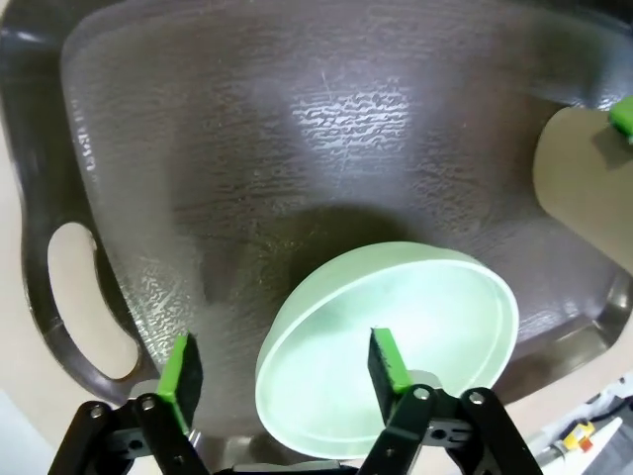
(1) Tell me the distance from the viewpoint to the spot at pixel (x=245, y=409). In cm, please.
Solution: about 20.3 centimetres
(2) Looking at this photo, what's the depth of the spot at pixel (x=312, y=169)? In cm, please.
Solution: about 15.0 centimetres
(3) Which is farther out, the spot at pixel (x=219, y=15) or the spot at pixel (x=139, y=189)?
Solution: the spot at pixel (x=139, y=189)
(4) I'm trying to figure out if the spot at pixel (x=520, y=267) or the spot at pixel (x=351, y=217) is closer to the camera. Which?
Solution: the spot at pixel (x=351, y=217)
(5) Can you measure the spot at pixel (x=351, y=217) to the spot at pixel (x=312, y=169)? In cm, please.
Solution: about 2.9 centimetres
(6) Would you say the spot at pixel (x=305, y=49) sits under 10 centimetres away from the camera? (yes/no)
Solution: no
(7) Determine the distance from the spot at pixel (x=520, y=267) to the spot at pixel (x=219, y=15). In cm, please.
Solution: about 21.1 centimetres
